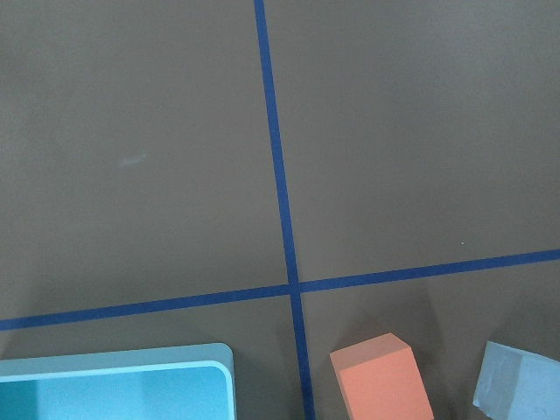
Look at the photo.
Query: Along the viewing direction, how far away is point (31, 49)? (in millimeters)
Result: around 402 mm
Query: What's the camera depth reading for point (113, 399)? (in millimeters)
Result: around 373 mm
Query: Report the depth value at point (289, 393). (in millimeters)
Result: around 380 mm
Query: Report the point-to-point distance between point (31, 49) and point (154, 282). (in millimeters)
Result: around 263 mm
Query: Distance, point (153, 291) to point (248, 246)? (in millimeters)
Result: around 100 mm
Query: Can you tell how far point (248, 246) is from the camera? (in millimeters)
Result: around 391 mm
